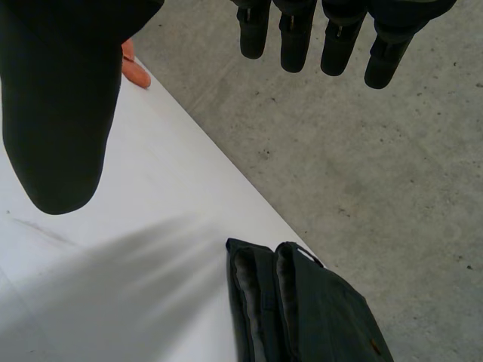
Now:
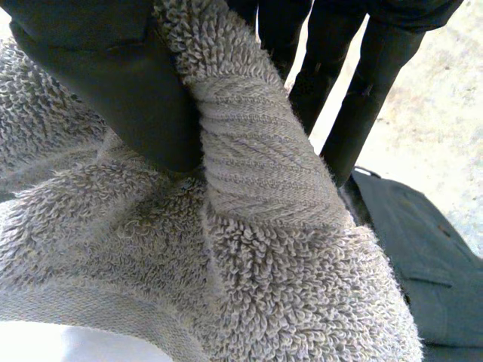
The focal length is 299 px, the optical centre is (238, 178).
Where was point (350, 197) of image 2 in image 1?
[284, 279]
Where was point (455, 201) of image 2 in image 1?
[396, 315]
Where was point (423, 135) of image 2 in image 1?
[378, 237]
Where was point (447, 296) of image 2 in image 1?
out of view
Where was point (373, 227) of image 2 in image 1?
[297, 322]
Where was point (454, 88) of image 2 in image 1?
[415, 201]
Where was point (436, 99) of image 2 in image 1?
[397, 207]
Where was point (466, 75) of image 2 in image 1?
[428, 193]
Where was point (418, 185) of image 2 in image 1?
[364, 288]
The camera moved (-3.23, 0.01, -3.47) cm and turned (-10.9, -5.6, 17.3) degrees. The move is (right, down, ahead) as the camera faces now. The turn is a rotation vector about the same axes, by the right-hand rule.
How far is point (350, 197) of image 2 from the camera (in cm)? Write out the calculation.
Same point in image 1: (284, 279)
Lens distortion: small
Without the rotation = (284, 279) rotated by (10.9, 5.6, -17.3) degrees = (331, 199)
Disparity in x = 331 - 350 = -19 px
Pixels from centre = 331 - 238 = 93 px
Depth = (focal length * move right - pixels from centre * move ahead) / disparity = (299 * (-3.23) - 93 * (-3.47)) / (-19) = (-965.77 - (-322.71)) / (-19) = -643.06 / (-19) = 33.8 cm
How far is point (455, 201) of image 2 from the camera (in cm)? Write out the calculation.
Same point in image 1: (396, 315)
Lens distortion: small
Without the rotation = (396, 315) rotated by (10.9, 5.6, -17.3) degrees = (452, 201)
Disparity in x = 452 - 455 = -3 px, too small to triangulate
Depth ~ 63.8 cm
